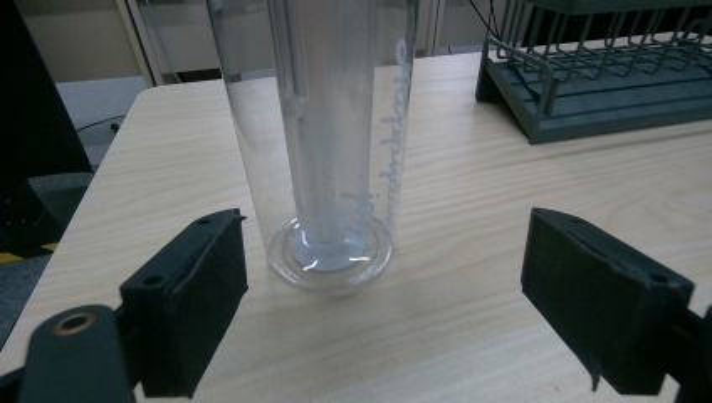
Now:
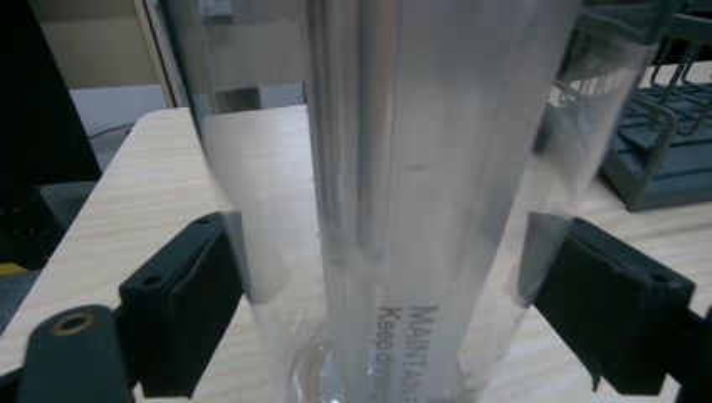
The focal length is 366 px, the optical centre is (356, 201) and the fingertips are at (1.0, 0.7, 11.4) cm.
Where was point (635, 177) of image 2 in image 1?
[533, 118]
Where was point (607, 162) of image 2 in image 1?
[516, 108]
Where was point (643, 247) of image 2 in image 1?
[536, 166]
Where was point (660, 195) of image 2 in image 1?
[551, 131]
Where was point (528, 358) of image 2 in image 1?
[436, 228]
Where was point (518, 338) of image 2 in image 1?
[432, 218]
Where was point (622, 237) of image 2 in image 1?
[521, 160]
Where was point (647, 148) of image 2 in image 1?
[543, 96]
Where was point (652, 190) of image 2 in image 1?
[545, 127]
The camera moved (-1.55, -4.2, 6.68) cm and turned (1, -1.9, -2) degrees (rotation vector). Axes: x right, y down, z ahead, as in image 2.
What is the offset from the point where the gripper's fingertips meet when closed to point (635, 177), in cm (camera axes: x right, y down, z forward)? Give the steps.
In image 1: (533, 118)
Lens distortion: small
With the camera's turn undone = (533, 118) rotated by (-1, 1.9, 2) degrees = (550, 130)
Parallax in x = 550 - 635 = -85 px
Pixels from centre = 550 - 356 = 194 px
Depth = (focal length * move right - pixels from centre * move ahead) / parallax = (366 * (-1.55) - 194 * 6.68) / (-85) = (-567.3 - 1295.92) / (-85) = -1863.22 / (-85) = 21.9 cm
Right of the camera ≈ 16.9 cm
Down from the camera ≈ -1.5 cm
Offset = (right, down, depth) - fingertips = (16.9, -1.5, 21.9) - (1.0, 0.7, 11.4) = (15.9, -2.2, 10.5) cm
Between the fingers? no
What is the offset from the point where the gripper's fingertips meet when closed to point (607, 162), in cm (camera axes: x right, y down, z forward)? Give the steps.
In image 1: (516, 108)
Lens distortion: small
With the camera's turn undone = (516, 108) rotated by (-1, 1.9, 2) degrees = (533, 119)
Parallax in x = 533 - 607 = -74 px
Pixels from centre = 533 - 356 = 177 px
Depth = (focal length * move right - pixels from centre * move ahead) / parallax = (366 * (-1.55) - 177 * 6.68) / (-74) = (-567.3 - 1182.36) / (-74) = -1749.66 / (-74) = 23.6 cm
Right of the camera ≈ 16.4 cm
Down from the camera ≈ -2.6 cm
Offset = (right, down, depth) - fingertips = (16.4, -2.6, 23.6) - (1.0, 0.7, 11.4) = (15.4, -3.3, 12.2) cm
Between the fingers? no
